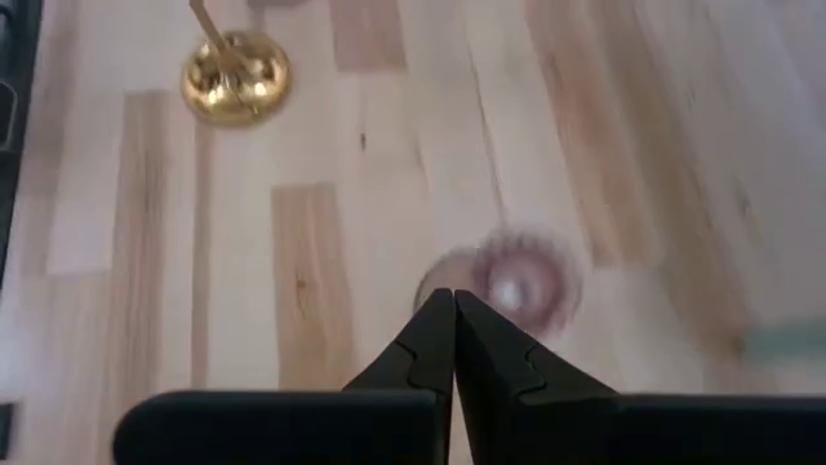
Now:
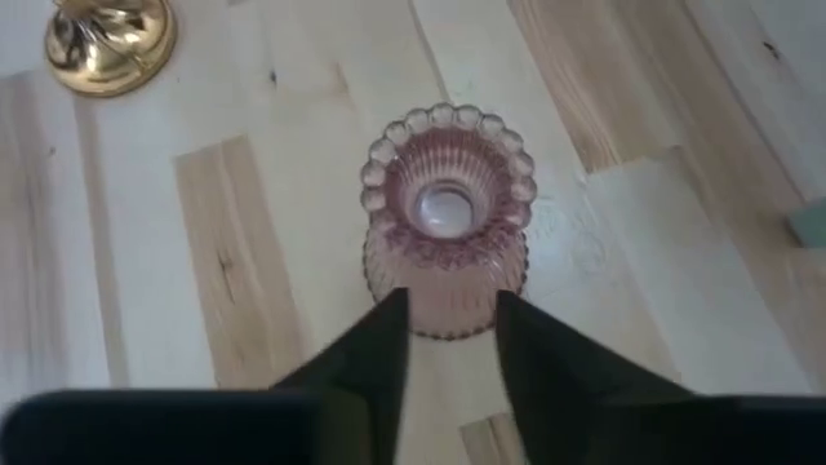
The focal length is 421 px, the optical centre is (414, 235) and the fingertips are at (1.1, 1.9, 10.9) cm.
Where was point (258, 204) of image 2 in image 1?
[335, 241]
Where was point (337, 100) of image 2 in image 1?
[413, 170]
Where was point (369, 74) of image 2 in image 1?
[441, 153]
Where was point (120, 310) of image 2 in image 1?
[209, 307]
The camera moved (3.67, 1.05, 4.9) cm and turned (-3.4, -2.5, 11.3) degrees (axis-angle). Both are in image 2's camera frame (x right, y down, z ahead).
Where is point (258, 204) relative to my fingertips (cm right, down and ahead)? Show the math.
In image 1: (335, 241)
Lens distortion: small
Corrected for the turn = (335, 241) rotated by (3.4, 2.5, -11.3) degrees = (354, 230)
Shift in x = 354 − 258 = 96 px
Pixels from centre = 354 − 414 = -60 px
Depth = (focal length × move right − pixels from centre × move ahead) / shift = (421 × 3.67 − (-60) × 4.9) / 96 = (1545.07 − (-294)) / 96 = 1839.07 / 96 = 19.2 cm
Right of the camera = (x − centre x) × depth / focal length = (258 − 414) × 19.2 / 421 = -7.1 cm
Down from the camera = (y − centre y) × depth / focal length = (204 − 235) × 19.2 / 421 = -1.4 cm
Offset = (right, down, depth) − fingertips = (-7.1, -1.4, 19.2) − (1.1, 1.9, 10.9) = (-8.2, -3.3, 8.3) cm
Between the fingers? no
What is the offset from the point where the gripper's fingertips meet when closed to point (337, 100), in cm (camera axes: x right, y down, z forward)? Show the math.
In image 1: (413, 170)
Lens distortion: small
Corrected for the turn = (413, 170) rotated by (3.4, 2.5, -11.3) degrees = (416, 144)
Shift in x = 416 − 337 = 79 px
Pixels from centre = 416 − 414 = 2 px
Depth = (focal length × move right − pixels from centre × move ahead) / shift = (421 × 3.67 − 2 × 4.9) / 79 = (1545.07 − 9.8) / 79 = 1535.27 / 79 = 19.4 cm
Right of the camera = (x − centre x) × depth / focal length = (337 − 414) × 19.4 / 421 = -3.5 cm
Down from the camera = (y − centre y) × depth / focal length = (100 − 235) × 19.4 / 421 = -6.2 cm
Offset = (right, down, depth) − fingertips = (-3.5, -6.2, 19.4) − (1.1, 1.9, 10.9) = (-4.6, -8.1, 8.5) cm
Between the fingers? no
